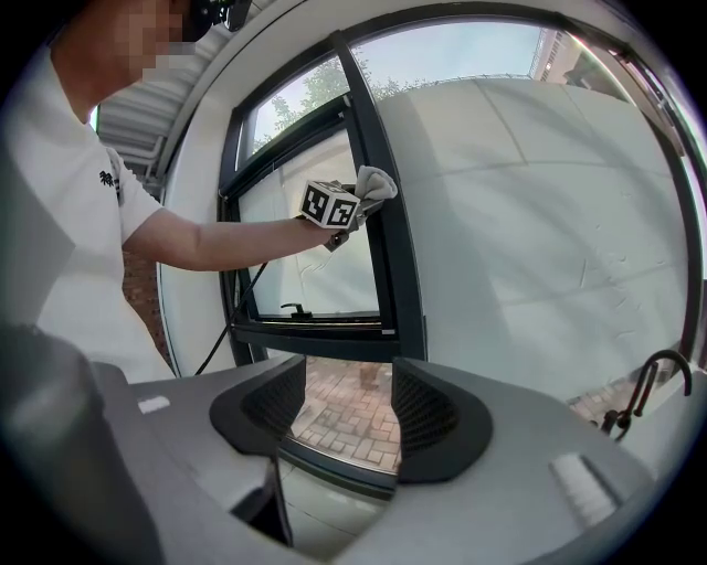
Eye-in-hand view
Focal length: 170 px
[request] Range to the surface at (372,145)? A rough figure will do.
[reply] Approximately 38 centimeters
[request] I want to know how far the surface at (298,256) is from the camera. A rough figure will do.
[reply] Approximately 67 centimeters
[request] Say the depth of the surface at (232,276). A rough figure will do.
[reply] Approximately 75 centimeters
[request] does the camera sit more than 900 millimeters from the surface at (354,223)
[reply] Nope
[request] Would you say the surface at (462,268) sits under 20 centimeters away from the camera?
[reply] Nope
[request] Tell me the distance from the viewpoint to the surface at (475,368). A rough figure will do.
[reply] Approximately 38 centimeters
